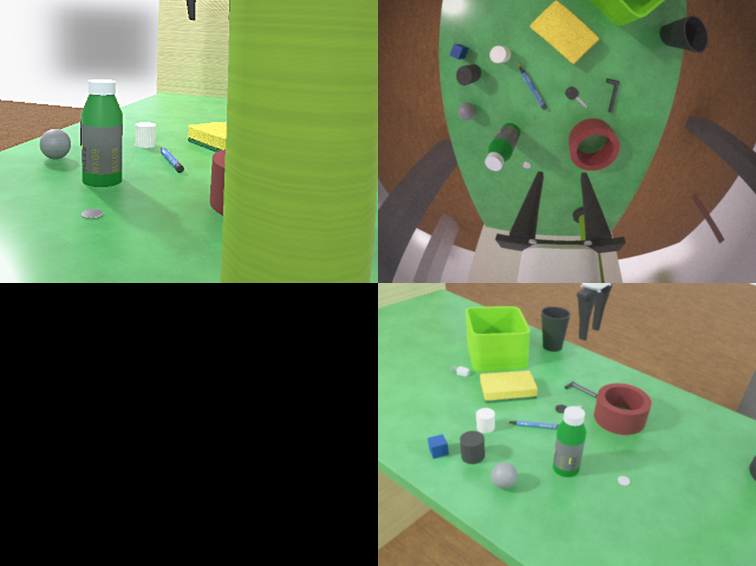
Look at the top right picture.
Query: The pen: offset from the fingertips, in the hand frame? [cm]
Result: left: 5.8cm / up: 5.5cm / forward: 17.2cm
Query: How far is it, along the gripper's heading, from the fingertips to the key seen at <573, 95>? [cm]
Result: roughly 18.2cm
Query: Is the target, the coin seen at <527, 165>, left or right of where the fingers are?
Result: left
Query: Q: lateral offset of the bottle from the end effector's fingertips. [cm]
Result: left: 10.3cm
